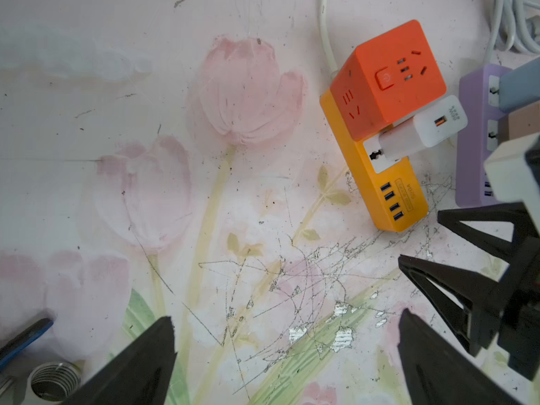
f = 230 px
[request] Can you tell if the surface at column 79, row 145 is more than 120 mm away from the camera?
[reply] yep
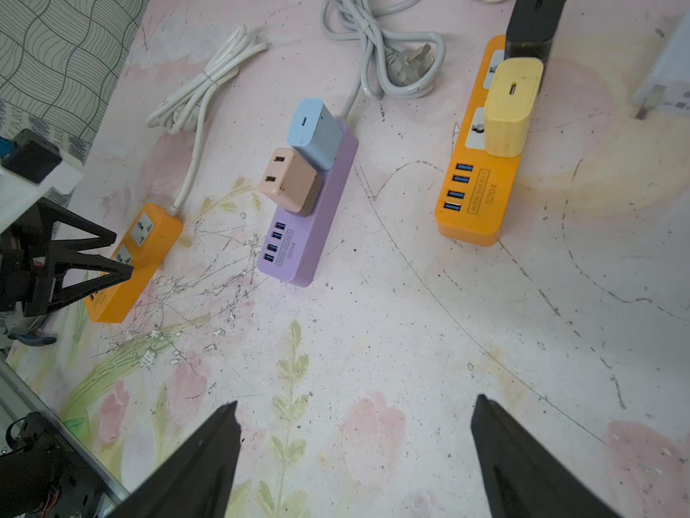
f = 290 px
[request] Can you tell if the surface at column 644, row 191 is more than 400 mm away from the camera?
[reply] nope
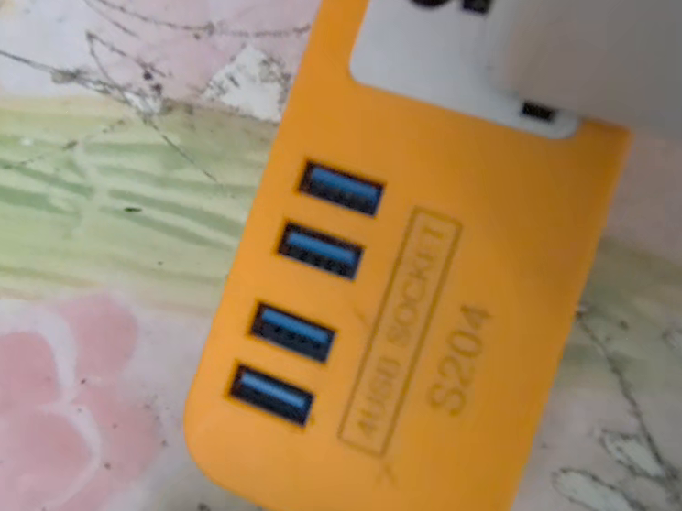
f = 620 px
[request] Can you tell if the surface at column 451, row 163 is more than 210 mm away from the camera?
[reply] nope
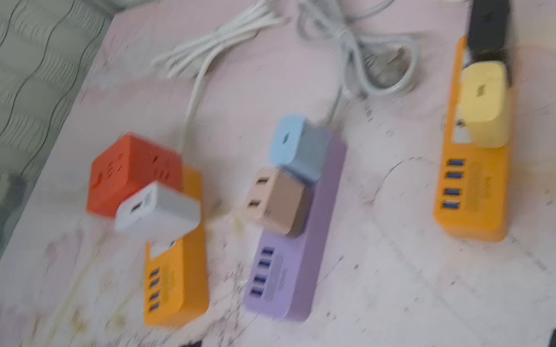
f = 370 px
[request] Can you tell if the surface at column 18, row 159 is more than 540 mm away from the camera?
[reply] yep
